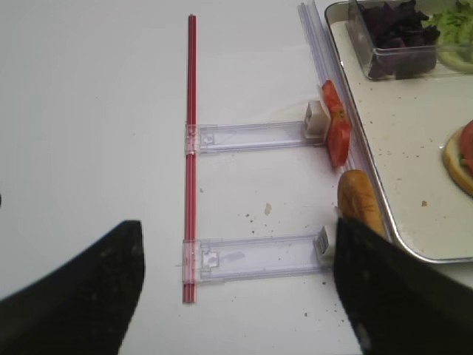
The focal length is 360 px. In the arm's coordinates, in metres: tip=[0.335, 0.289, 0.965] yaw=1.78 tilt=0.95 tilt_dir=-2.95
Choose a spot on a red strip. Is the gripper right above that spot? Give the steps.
Red strip: pixel (189, 234)
Going straight down, the gripper lands at: (234, 335)
Gap right in the picture ≈ -0.042 m
Gap up in the picture ≈ 0.088 m
Picture right, in the arm's axes = (cos(yaw), sin(yaw)) = (cos(1.78), sin(1.78)) = (-0.208, 0.978)
Picture up, in the arm's axes = (-sin(yaw), cos(yaw)) = (-0.978, -0.208)
Move = gap right × picture right + gap up × picture up = -0.042 × (-0.208, 0.978) + 0.088 × (-0.978, -0.208) = (-0.077, -0.059) m
Target = tip + move = (0.335, 0.289) + (-0.077, -0.059) = (0.258, 0.230) m
Length of the move = √((-0.077)² + (-0.059)²) = 0.097 m
Lined up (within 0.02 m)? 0.097 ≥ 0.02, so no
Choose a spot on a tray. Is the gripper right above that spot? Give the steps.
Tray: pixel (408, 117)
Going straight down, the gripper lands at: (234, 335)
Gap right in the picture ≈ 0.199 m
Gap up in the picture ≈ 0.221 m
Picture right, in the arm's axes = (cos(yaw), sin(yaw)) = (cos(1.78), sin(1.78)) = (-0.208, 0.978)
Picture up, in the arm's axes = (-sin(yaw), cos(yaw)) = (-0.978, -0.208)
Move = gap right × picture right + gap up × picture up = 0.199 × (-0.208, 0.978) + 0.221 × (-0.978, -0.208) = (-0.258, 0.149) m
Target = tip + move = (0.335, 0.289) + (-0.258, 0.149) = (0.077, 0.438) m
Length of the move = √((-0.258)² + 0.149²) = 0.298 m
Lined up (within 0.02 m)? 0.298 ≥ 0.02, so no
